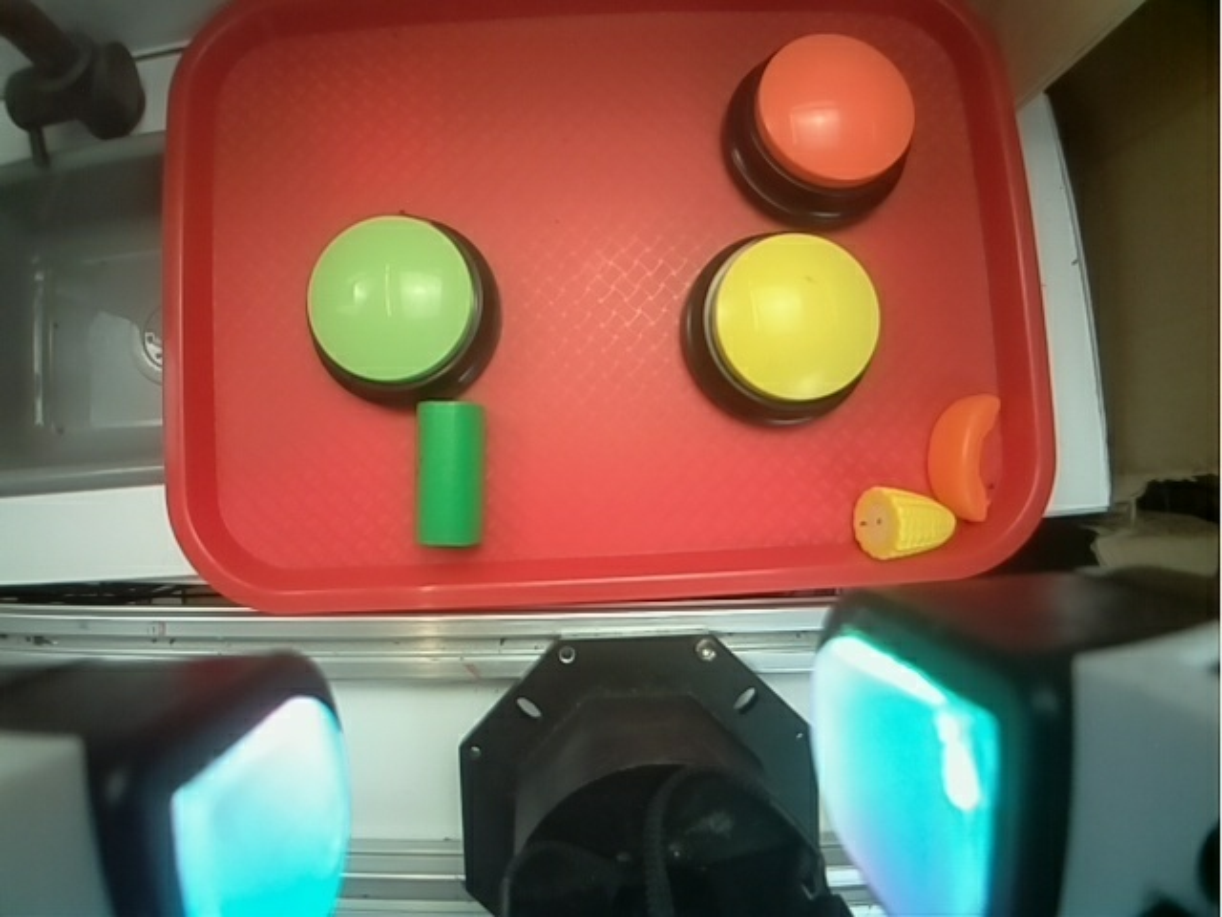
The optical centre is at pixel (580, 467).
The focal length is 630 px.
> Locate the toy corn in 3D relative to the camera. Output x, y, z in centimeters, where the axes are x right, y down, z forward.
(14.5, 2.5, 27.9)
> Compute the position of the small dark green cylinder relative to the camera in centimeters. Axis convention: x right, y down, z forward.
(-5.6, 0.2, 26.8)
